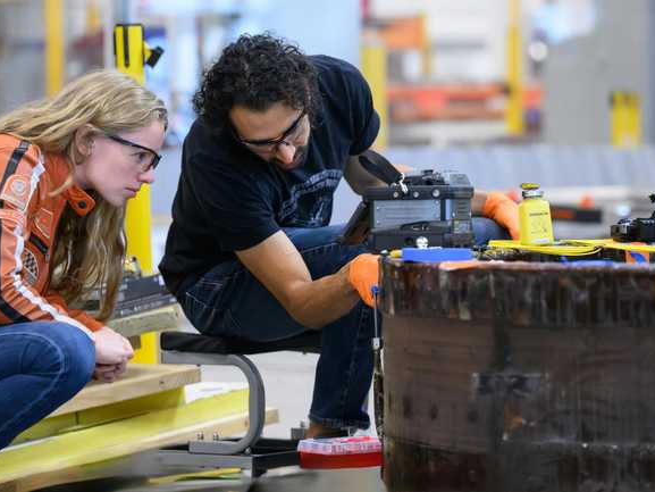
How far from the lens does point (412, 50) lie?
153 feet

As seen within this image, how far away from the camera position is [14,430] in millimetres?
4422

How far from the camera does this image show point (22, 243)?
4383 millimetres

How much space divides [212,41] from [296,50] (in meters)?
17.0

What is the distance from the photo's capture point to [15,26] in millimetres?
24332

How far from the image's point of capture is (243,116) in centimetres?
500

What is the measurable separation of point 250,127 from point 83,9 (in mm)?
20780

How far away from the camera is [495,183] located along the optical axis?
18287 millimetres

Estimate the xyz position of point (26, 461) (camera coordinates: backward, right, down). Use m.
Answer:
(-5.25, -0.72, 0.52)

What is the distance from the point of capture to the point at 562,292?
379cm

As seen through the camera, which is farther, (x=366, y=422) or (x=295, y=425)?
(x=295, y=425)

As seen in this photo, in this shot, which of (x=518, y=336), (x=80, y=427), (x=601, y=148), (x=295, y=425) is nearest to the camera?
(x=518, y=336)

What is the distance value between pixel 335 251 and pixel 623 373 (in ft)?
5.64

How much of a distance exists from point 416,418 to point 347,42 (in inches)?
391

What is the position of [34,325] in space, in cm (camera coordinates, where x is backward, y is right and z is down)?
(-440, -59, 16)

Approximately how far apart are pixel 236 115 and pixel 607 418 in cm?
150

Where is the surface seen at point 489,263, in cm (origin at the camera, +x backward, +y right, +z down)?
(-393, 29, 3)

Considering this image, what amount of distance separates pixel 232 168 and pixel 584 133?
72.9 ft

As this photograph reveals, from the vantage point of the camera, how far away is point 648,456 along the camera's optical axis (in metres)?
3.83

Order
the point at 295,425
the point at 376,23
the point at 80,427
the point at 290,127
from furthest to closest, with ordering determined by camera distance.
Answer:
the point at 376,23, the point at 295,425, the point at 80,427, the point at 290,127

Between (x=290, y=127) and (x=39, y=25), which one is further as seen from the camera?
(x=39, y=25)

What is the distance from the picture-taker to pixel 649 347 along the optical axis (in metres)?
3.79

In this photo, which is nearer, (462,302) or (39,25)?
(462,302)
